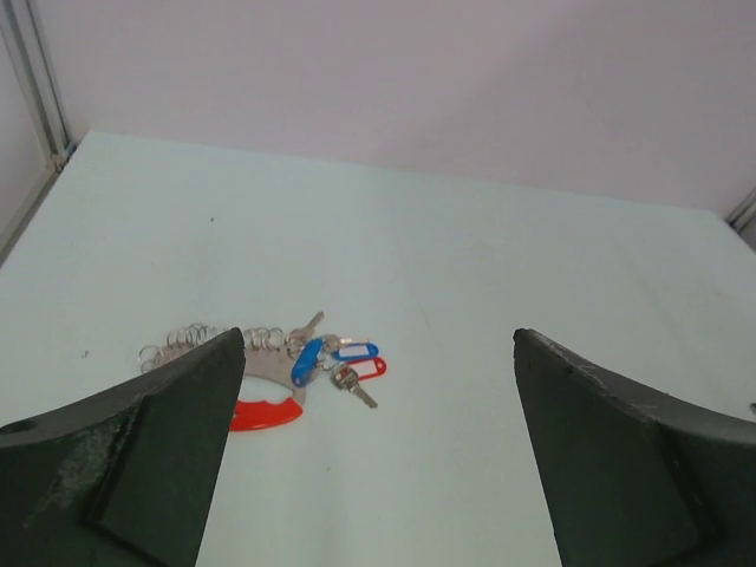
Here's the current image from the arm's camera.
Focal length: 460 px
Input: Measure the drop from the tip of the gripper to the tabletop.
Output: The drop is 26.2 centimetres.
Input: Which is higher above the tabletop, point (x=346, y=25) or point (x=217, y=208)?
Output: It's point (x=346, y=25).
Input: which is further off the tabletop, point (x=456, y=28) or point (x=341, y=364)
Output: Point (x=456, y=28) is higher.
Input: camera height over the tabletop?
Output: The camera is at 37.8 centimetres.
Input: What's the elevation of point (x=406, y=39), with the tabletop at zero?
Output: It's 18.6 centimetres up.
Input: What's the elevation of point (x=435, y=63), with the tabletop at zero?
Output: It's 16.5 centimetres up.
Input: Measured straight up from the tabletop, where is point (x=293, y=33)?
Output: It's 16.6 centimetres up.
